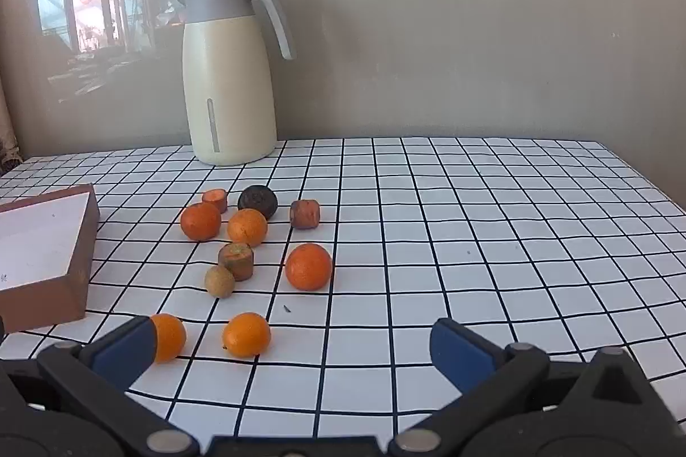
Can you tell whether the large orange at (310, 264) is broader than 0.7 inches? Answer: Yes.
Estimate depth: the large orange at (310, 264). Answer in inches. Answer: 13.2 inches.
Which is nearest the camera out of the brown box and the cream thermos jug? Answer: The brown box.
